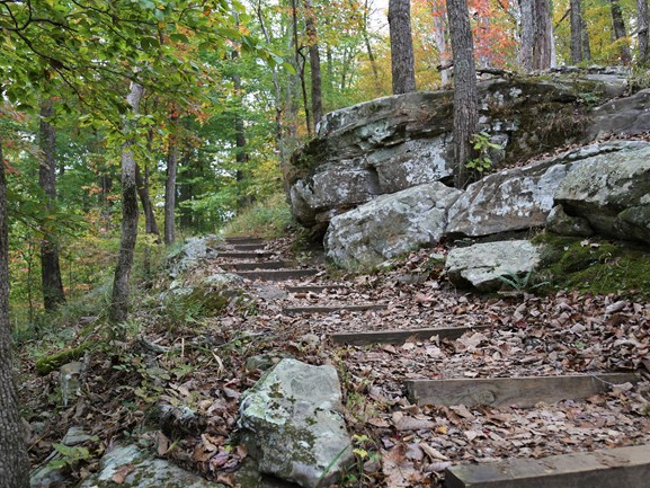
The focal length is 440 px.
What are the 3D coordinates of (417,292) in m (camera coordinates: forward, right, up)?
(5.88, 1.24, -0.65)

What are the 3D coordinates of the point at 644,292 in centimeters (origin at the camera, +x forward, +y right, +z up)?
(412, 301, -46)

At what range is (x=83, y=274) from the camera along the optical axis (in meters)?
13.9

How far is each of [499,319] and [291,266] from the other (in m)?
4.73

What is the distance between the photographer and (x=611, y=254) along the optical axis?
4.70 m

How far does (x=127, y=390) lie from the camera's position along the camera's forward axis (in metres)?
3.62

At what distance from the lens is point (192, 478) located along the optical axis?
250 centimetres

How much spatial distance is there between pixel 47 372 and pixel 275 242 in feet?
20.4

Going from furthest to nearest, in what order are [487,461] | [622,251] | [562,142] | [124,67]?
[562,142], [622,251], [124,67], [487,461]

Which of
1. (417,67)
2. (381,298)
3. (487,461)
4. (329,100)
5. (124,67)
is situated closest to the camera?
(487,461)

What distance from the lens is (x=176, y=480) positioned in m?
2.49

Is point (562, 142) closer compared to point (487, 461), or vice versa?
point (487, 461)

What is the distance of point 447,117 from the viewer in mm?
8177

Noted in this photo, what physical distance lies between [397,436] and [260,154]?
50.1 ft

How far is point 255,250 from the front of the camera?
394 inches

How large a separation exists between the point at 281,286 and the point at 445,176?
12.0ft

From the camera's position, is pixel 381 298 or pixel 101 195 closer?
pixel 381 298

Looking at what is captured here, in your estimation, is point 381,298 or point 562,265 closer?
point 562,265

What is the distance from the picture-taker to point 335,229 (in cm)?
808

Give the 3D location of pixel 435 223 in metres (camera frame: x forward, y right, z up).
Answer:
(7.05, 1.77, 0.33)

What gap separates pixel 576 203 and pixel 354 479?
424 centimetres

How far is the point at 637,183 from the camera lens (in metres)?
4.49

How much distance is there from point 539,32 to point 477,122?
5.26 m
